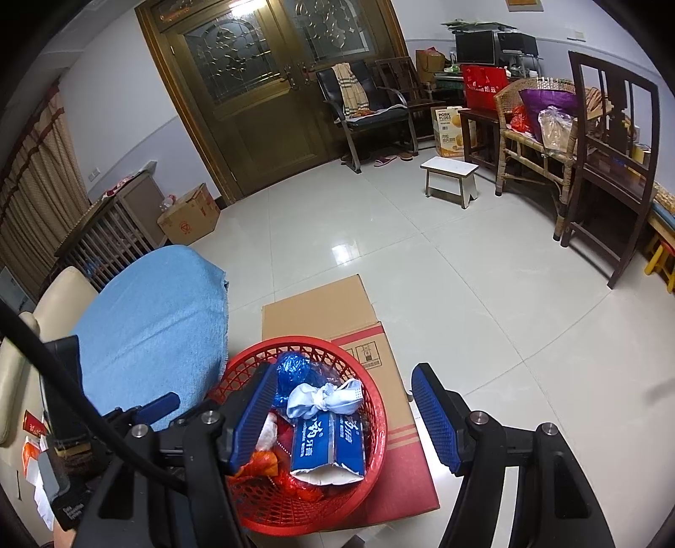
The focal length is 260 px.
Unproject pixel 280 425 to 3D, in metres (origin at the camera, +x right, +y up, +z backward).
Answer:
(-0.086, -0.181, -0.327)

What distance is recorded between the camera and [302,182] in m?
2.167

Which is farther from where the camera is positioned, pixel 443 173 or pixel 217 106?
pixel 217 106

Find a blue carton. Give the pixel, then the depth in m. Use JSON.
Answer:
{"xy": [327, 443], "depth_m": 0.216}

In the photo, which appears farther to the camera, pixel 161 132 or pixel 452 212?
pixel 161 132

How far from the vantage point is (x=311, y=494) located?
25.8cm

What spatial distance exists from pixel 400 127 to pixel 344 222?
1.484 meters

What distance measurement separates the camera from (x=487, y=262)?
100.9 cm

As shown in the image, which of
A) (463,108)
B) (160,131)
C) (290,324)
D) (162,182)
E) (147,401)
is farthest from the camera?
(162,182)

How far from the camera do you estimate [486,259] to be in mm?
1019

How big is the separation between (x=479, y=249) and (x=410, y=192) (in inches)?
27.03

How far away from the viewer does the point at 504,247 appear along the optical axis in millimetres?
1027

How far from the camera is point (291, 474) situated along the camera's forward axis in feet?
0.679

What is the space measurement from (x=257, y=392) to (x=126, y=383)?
14.62 inches

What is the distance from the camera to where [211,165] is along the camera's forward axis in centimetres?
204.5

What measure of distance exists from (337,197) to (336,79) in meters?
1.218

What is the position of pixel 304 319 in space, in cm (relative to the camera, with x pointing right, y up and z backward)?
(-7.2, -4.4, -50.5)

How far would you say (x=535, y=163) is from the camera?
0.895 m
